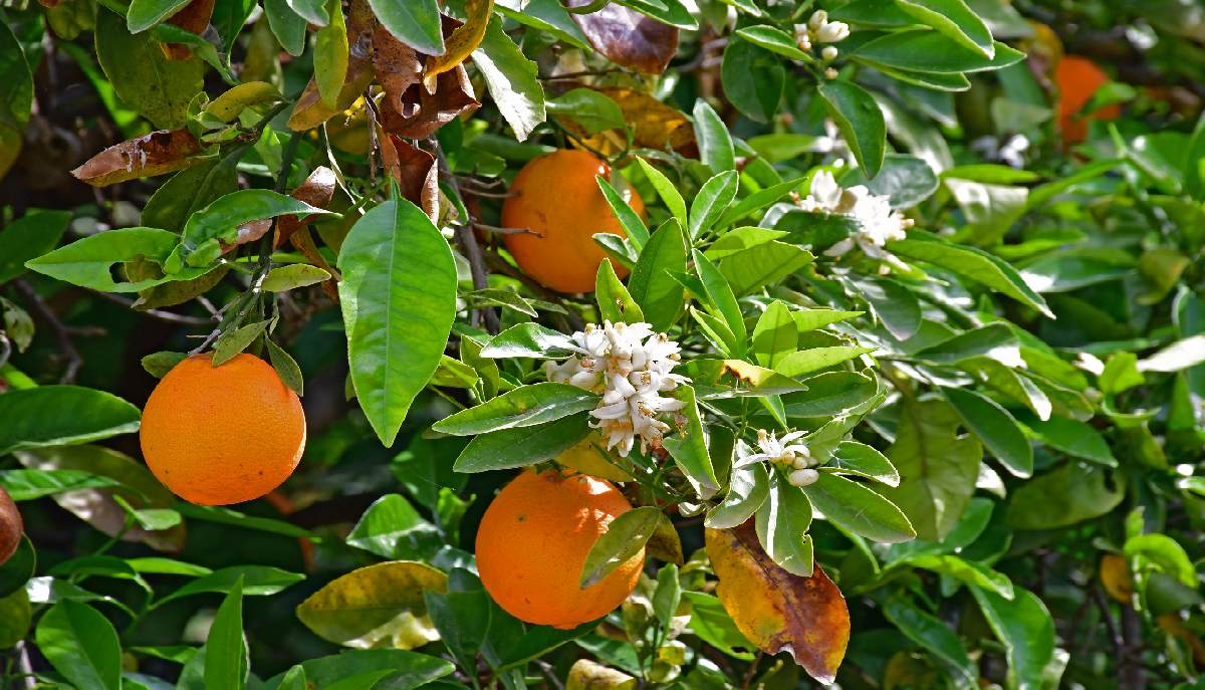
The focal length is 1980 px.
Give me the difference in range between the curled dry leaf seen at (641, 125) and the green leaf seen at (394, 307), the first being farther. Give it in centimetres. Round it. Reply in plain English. The curled dry leaf seen at (641, 125) sits 32 centimeters further back.
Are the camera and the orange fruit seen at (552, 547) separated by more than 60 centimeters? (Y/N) Y
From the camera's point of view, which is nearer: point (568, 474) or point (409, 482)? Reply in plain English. Point (568, 474), I think.
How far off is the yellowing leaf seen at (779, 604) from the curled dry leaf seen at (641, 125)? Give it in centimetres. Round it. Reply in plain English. They're about 31 centimeters apart.
